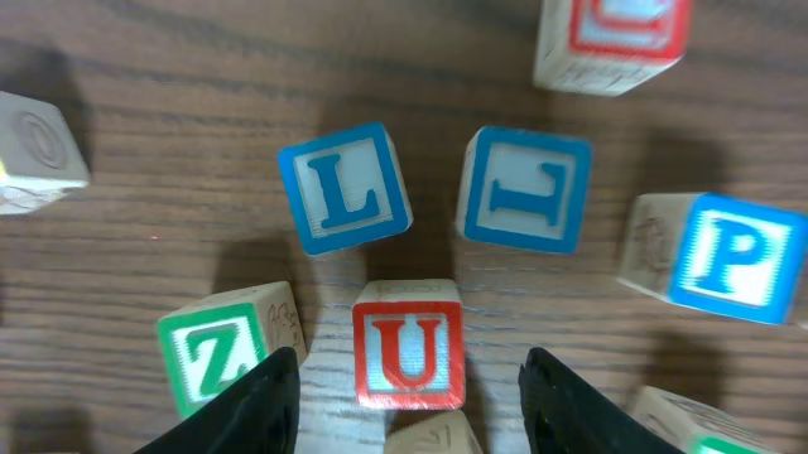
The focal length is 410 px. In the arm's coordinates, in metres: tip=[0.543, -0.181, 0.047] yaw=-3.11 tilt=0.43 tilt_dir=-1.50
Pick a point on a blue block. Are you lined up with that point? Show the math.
Blue block: at (741, 250)
Spot straight below the gripper: (404, 350)
Error right in the picture ≈ 0.088 m
Error up in the picture ≈ 0.028 m
Picture right, in the arm's axes = (cos(yaw), sin(yaw)) = (cos(-3.11), sin(-3.11)) = (-1.000, -0.032)
Picture up, in the arm's axes = (-sin(yaw), cos(yaw)) = (0.032, -1.000)
Move = error right · picture right + error up · picture up = 0.088 · (-1.000, -0.032) + 0.028 · (0.032, -1.000) = (-0.087, -0.031) m
New position = tip + move = (0.543, -0.181) + (-0.087, -0.031) = (0.456, -0.212) m
Length of the move = √((-0.087)² + (-0.031)²) = 0.092 m
Lined up (within 0.02 m)? 0.092 ≥ 0.02, so no
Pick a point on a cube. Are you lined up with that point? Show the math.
Cube: at (525, 168)
Spot straight below the gripper: (404, 350)
Error right in the picture ≈ 0.032 m
Error up in the picture ≈ 0.049 m
Picture right, in the arm's axes = (cos(yaw), sin(yaw)) = (cos(-3.11), sin(-3.11)) = (-1.000, -0.032)
Picture up, in the arm's axes = (-sin(yaw), cos(yaw)) = (0.032, -1.000)
Move = error right · picture right + error up · picture up = 0.032 · (-1.000, -0.032) + 0.049 · (0.032, -1.000) = (-0.030, -0.050) m
New position = tip + move = (0.543, -0.181) + (-0.030, -0.050) = (0.513, -0.231) m
Length of the move = √((-0.030)² + (-0.050)²) = 0.058 m
Lined up (within 0.02 m)? 0.058 ≥ 0.02, so no
